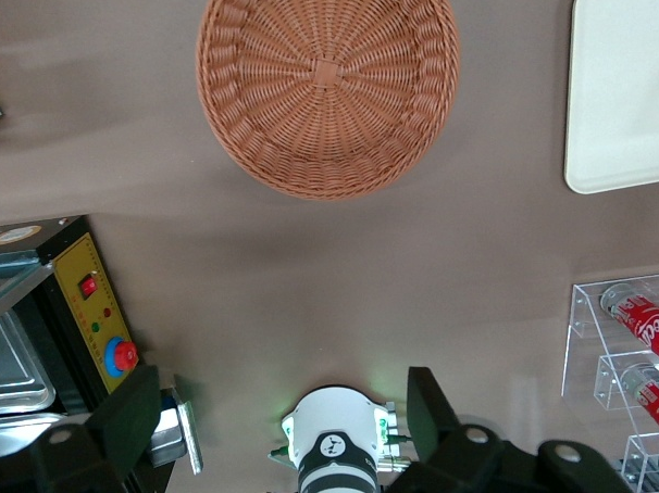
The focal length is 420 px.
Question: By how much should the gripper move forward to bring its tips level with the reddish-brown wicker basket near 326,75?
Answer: 380 millimetres

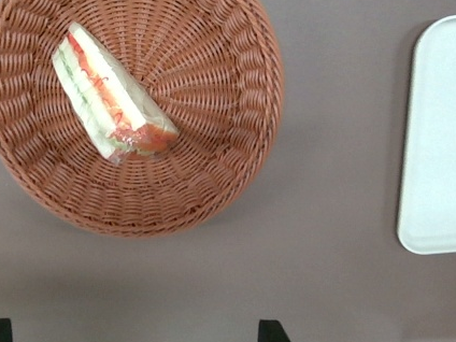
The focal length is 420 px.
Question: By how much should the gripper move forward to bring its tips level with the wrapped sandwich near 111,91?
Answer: 209 millimetres

